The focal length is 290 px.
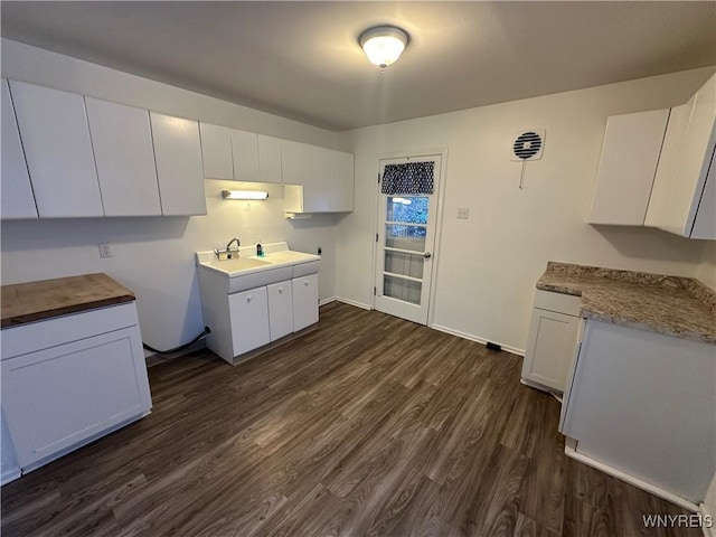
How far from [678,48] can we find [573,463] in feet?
8.49

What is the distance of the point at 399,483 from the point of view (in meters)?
1.62

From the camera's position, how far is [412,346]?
10.3 ft

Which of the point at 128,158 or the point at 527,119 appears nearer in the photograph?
the point at 128,158

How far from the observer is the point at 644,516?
1479mm

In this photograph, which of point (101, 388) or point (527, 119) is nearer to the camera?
point (101, 388)

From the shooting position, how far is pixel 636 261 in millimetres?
2283

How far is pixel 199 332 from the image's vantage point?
295cm

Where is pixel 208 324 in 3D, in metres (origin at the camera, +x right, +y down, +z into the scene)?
(-1.51, 0.57, 2.90)

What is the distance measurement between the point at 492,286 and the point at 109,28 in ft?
11.6

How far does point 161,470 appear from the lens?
167 cm

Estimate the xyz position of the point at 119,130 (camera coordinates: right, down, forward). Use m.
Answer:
(-1.67, -0.96, 2.00)

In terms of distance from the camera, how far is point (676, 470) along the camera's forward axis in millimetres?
1551

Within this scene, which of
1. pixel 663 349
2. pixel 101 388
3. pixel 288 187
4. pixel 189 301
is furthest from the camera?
pixel 288 187

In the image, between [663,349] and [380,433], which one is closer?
[663,349]

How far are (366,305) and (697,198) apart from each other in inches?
130

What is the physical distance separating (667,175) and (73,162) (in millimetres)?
3807

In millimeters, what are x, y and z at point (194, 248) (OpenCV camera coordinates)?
(-1593, -190, 2787)

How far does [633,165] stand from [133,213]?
11.9 ft

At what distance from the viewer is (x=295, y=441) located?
1897mm

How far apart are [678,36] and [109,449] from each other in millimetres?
4143

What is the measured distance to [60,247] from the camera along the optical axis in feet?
6.80

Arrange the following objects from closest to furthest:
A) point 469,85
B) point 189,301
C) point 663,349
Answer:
point 663,349 < point 469,85 < point 189,301
